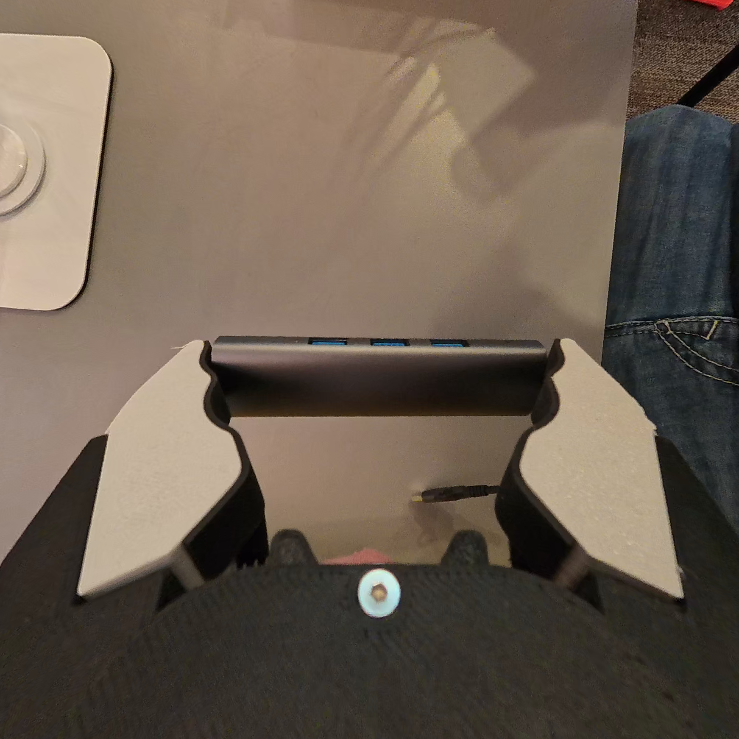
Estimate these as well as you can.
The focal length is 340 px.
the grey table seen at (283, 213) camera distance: 26.8 cm
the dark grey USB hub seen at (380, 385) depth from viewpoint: 11.4 cm
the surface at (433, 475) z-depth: 25.7 cm
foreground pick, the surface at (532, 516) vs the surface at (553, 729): the surface at (553, 729)
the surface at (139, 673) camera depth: 4.5 cm
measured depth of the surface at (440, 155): 25.8 cm
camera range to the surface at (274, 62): 26.9 cm
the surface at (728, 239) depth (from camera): 24.8 cm
